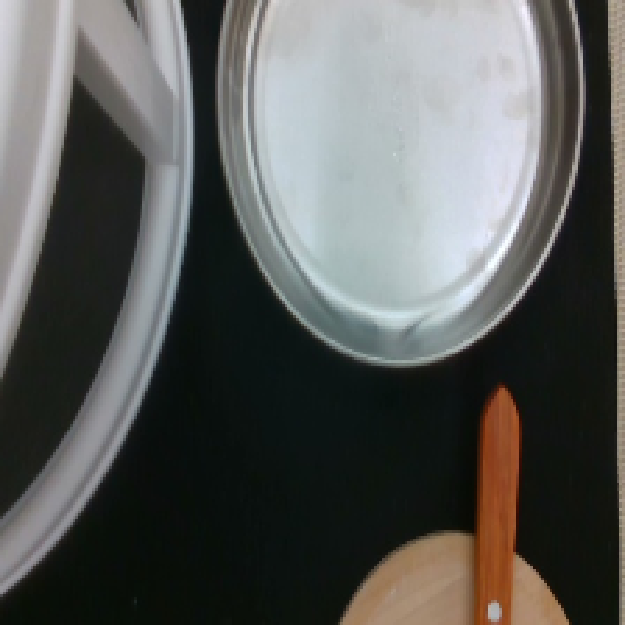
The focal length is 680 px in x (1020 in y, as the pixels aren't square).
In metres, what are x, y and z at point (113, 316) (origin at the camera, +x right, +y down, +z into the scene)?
(-0.095, 0.001, 0.313)

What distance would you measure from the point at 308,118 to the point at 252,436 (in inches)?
4.07

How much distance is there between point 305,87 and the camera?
1.064 feet

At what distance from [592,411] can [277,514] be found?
0.493 ft

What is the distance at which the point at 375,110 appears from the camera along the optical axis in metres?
0.324

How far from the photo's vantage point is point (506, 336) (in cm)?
32.2

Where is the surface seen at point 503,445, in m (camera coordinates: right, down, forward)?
(0.083, 0.040, 0.314)

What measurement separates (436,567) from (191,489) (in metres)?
0.116

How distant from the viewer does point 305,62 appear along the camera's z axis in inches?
12.78

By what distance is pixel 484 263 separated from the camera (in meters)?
0.323

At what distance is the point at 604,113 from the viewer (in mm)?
327

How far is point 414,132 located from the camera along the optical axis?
0.324 metres

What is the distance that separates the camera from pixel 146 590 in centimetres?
31.7

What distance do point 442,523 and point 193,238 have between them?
0.146 meters

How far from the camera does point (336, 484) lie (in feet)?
1.048

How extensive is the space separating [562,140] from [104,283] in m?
0.215

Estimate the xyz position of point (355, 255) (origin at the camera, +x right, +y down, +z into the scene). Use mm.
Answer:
(16, -18, 322)

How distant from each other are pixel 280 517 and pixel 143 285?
3.71 inches
